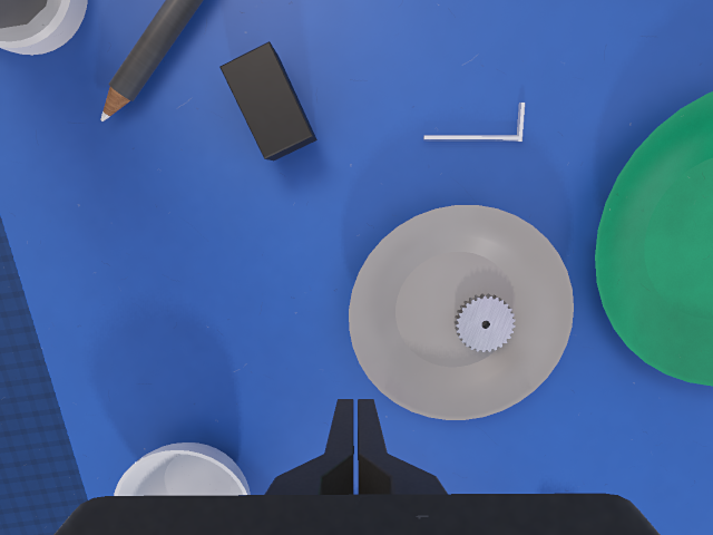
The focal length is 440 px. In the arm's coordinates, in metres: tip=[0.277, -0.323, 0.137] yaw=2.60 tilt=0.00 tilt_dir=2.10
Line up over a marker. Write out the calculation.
Marker: at (148, 52)
Going straight down, the gripper lands at: (354, 265)
Offset right in the picture ≈ -0.134 m
Offset up in the picture ≈ 0.148 m
Picture right, in the arm's axes = (cos(yaw), sin(yaw)) = (cos(2.60), sin(2.60)) = (-0.857, 0.516)
Picture up, in the arm's axes = (-sin(yaw), cos(yaw)) = (-0.516, -0.857)
Move = offset right * picture right + offset up * picture up = -0.134 * (-0.857, 0.516) + 0.148 * (-0.516, -0.857) = (0.038, -0.196) m
Goal = tip + move = (0.277, -0.323) + (0.038, -0.196) = (0.315, -0.519) m
Length of the move = sqrt(0.038^2 + (-0.196)^2) = 0.200 m
Lined up already (within 0.02 m)? 0.200 >= 0.02, so no
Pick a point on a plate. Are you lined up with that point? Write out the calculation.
Plate: at (428, 300)
Going straight down, the gripper lands at: (354, 265)
Offset right in the picture ≈ 0.057 m
Offset up in the picture ≈ -0.027 m
Picture right, in the arm's axes = (cos(yaw), sin(yaw)) = (cos(2.60), sin(2.60)) = (-0.857, 0.516)
Picture up, in the arm's axes = (-sin(yaw), cos(yaw)) = (-0.516, -0.857)
Move = offset right * picture right + offset up * picture up = 0.057 * (-0.857, 0.516) + (-0.027) * (-0.516, -0.857) = (-0.035, 0.053) m
Goal = tip + move = (0.277, -0.323) + (-0.035, 0.053) = (0.242, -0.270) m
Length of the move = sqrt((-0.035)^2 + 0.053^2) = 0.064 m
Lined up (within 0.02 m)? 0.064 >= 0.02, so no
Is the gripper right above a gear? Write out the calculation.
Gear: at (481, 313)
Going straight down, the gripper lands at: (354, 265)
Offset right in the picture ≈ 0.097 m
Offset up in the picture ≈ -0.036 m
Picture right, in the arm's axes = (cos(yaw), sin(yaw)) = (cos(2.60), sin(2.60)) = (-0.857, 0.516)
Picture up, in the arm's axes = (-sin(yaw), cos(yaw)) = (-0.516, -0.857)
Move = offset right * picture right + offset up * picture up = 0.097 * (-0.857, 0.516) + (-0.036) * (-0.516, -0.857) = (-0.065, 0.081) m
Goal = tip + move = (0.277, -0.323) + (-0.065, 0.081) = (0.212, -0.242) m
Length of the move = sqrt((-0.065)^2 + 0.081^2) = 0.104 m
Lined up (within 0.02 m)? 0.104 >= 0.02, so no
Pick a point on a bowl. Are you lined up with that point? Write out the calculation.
Bowl: at (183, 473)
Going straight down, the gripper lands at: (354, 265)
Offset right in the picture ≈ -0.145 m
Offset up in the picture ≈ -0.176 m
Picture right, in the arm's axes = (cos(yaw), sin(yaw)) = (cos(2.60), sin(2.60)) = (-0.857, 0.516)
Picture up, in the arm's axes = (-sin(yaw), cos(yaw)) = (-0.516, -0.857)
Move = offset right * picture right + offset up * picture up = -0.145 * (-0.857, 0.516) + (-0.176) * (-0.516, -0.857) = (0.215, 0.076) m
Goal = tip + move = (0.277, -0.323) + (0.215, 0.076) = (0.492, -0.247) m
Length of the move = sqrt(0.215^2 + 0.076^2) = 0.228 m
Lined up (within 0.02 m)? 0.228 >= 0.02, so no
